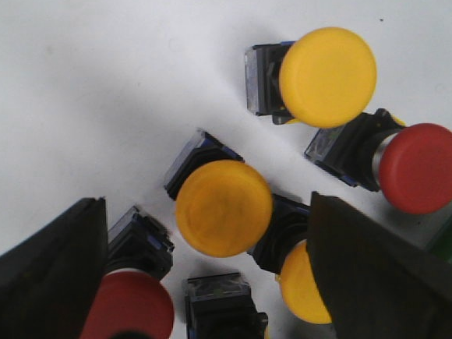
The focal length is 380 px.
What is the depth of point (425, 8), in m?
0.229
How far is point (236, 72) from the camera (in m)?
0.216
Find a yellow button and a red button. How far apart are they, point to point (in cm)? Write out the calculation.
Yellow button: at (224, 202), depth ≈ 14.6 cm
Red button: at (418, 167), depth ≈ 15.6 cm
Difference in the image plane ≈ 8.0 cm
Depth difference = 15.6 − 14.6 = 1.0 cm
Total distance = √(difference in the image plane² + depth difference²) = √(8.0² + 1.0²) = 8.1 cm
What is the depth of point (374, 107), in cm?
23.2
